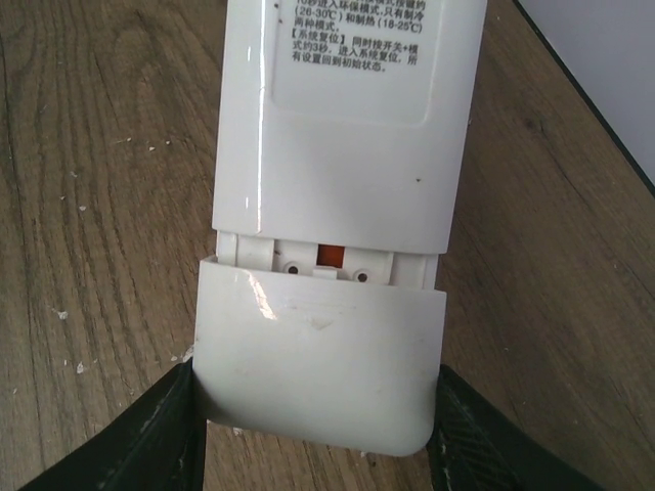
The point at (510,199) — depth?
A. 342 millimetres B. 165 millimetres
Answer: A
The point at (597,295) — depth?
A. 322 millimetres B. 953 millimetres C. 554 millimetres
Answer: A
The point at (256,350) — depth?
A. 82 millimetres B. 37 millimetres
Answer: A
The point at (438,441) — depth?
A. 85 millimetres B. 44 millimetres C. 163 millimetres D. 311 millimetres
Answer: A
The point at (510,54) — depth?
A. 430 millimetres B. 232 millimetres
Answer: A
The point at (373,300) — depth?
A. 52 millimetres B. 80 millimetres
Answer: B
